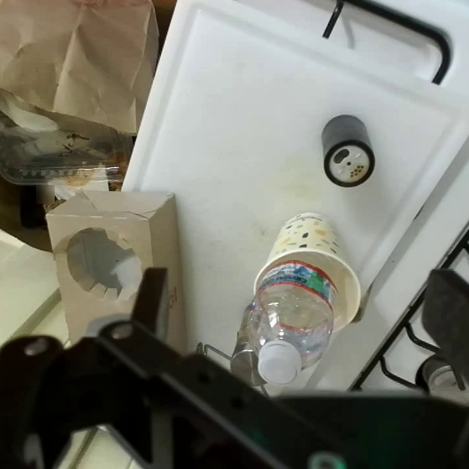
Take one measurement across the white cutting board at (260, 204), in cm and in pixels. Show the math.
True span ≈ 35.9 cm
Endpoints: (198, 341), (335, 44)
Span in the image = √((335 - 198)² + (341 - 44)²) = 327 px
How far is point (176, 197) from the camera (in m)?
0.510
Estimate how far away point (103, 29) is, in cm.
74.0
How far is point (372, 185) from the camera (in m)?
0.461
